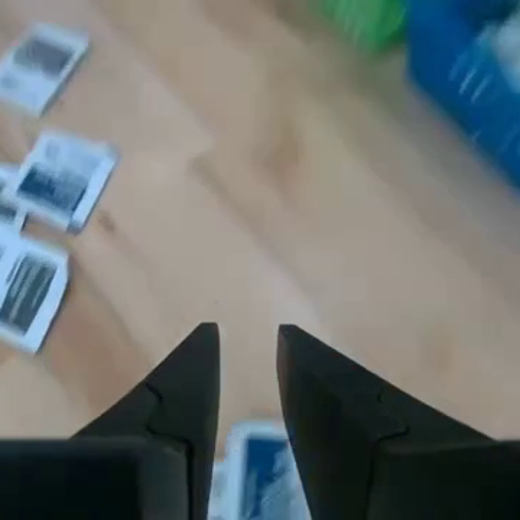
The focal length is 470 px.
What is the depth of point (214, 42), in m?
0.273
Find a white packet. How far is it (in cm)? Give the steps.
Location: (54, 188)
Edges: (37, 218), (82, 139)
Apparent size = √((82 - 37)² + (218 - 139)²) = 91 px
True size ≈ 5.2 cm
Depth = focal length · true size / apparent size = 470 · 5.2 / 91 = 26.9 cm
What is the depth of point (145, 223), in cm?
24.2
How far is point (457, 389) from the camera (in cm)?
19.3
